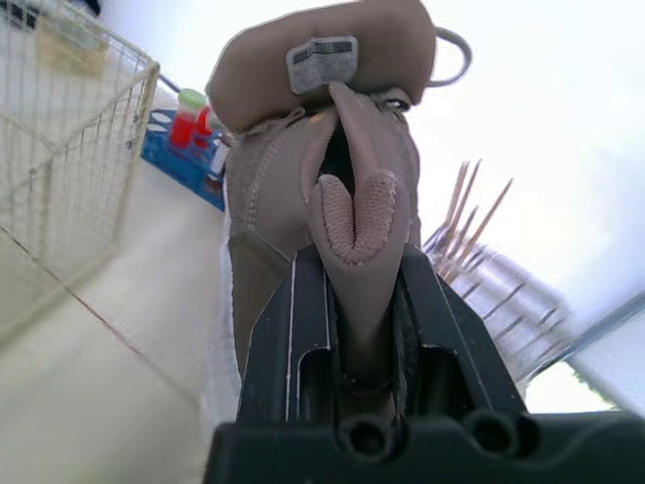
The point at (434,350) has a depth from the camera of 6.3 cm.
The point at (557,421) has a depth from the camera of 4.9 cm.
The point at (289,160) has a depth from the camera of 11.3 cm.
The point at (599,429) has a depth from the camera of 4.8 cm.
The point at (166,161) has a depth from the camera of 55.5 cm.
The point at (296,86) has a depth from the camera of 13.1 cm.
